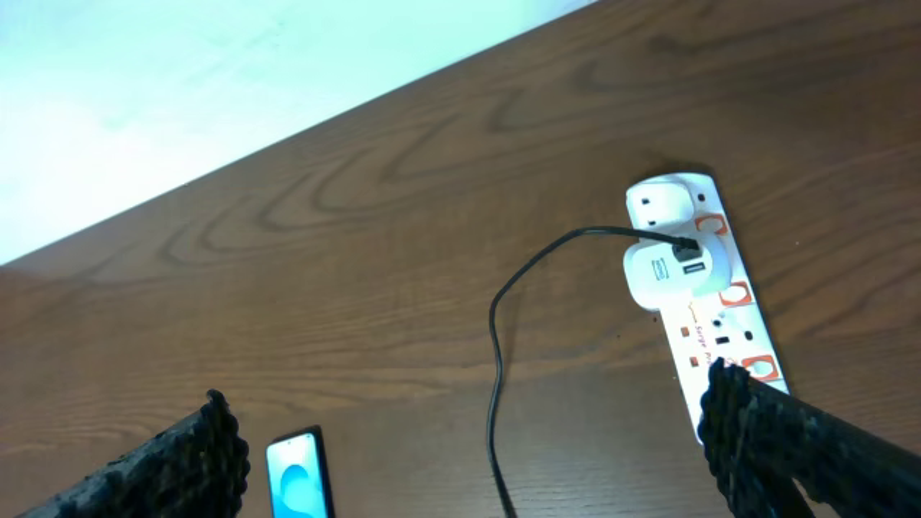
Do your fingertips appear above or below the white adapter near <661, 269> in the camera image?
The fingertips appear below the white adapter near <661, 269> in the camera image.
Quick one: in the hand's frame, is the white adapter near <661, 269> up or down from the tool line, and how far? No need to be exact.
You'd move 7 cm down.
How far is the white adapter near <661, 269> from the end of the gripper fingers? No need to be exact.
That's about 28 cm.
